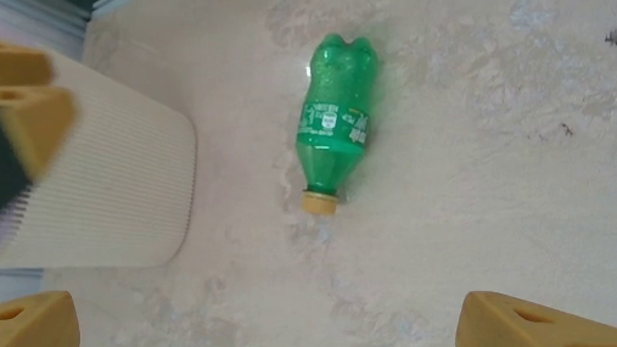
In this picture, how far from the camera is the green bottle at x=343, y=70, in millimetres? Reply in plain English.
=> From the lens, the green bottle at x=343, y=70 is about 421 millimetres away.
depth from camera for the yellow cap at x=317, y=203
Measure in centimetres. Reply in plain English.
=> The distance from the camera to the yellow cap at x=317, y=203 is 41.2 centimetres.
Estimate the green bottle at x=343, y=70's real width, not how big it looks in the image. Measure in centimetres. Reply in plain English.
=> Width-wise, the green bottle at x=343, y=70 comes in at 6.0 centimetres.
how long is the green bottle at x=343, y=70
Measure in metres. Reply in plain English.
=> The physical length of the green bottle at x=343, y=70 comes to roughly 0.153 metres.
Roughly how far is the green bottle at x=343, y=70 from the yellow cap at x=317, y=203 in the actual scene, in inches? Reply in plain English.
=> Measured in 3D, the distance from the green bottle at x=343, y=70 to the yellow cap at x=317, y=203 is 4.7 inches.
